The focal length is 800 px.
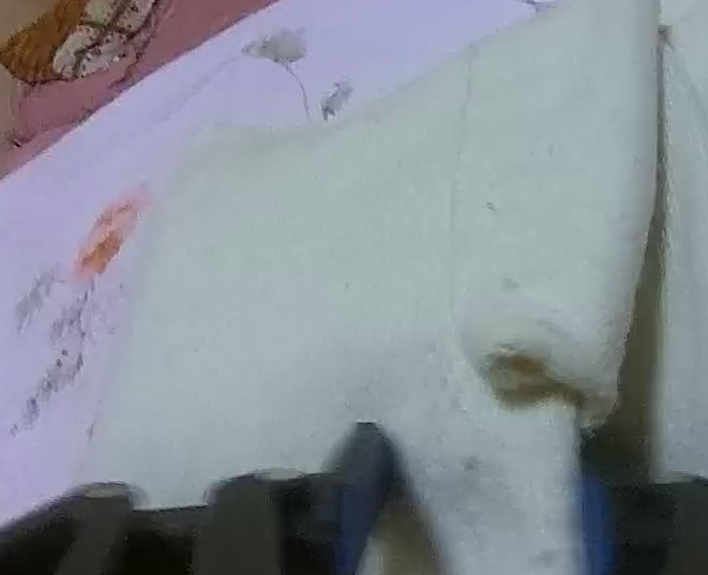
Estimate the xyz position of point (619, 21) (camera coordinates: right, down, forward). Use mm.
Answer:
(64, -66, 181)

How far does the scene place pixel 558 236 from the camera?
0.468 ft

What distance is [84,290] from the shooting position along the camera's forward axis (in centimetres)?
38.8

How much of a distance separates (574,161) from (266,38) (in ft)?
1.012

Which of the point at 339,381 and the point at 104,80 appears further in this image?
the point at 104,80

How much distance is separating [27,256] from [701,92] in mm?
414

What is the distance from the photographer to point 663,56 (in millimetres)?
173

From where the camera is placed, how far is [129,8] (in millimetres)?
1892

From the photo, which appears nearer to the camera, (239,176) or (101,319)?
(239,176)

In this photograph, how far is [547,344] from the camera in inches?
4.98

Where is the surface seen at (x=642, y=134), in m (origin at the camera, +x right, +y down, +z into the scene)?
(0.058, -0.031, 0.151)

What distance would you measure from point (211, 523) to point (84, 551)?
0.015m

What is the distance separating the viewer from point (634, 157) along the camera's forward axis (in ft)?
0.480

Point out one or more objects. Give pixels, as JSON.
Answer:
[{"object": "sock", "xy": [407, 213]}]

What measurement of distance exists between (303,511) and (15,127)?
6.229 feet

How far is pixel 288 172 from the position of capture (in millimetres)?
223

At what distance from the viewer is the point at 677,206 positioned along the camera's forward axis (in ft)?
0.484

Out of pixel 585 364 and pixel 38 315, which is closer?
pixel 585 364
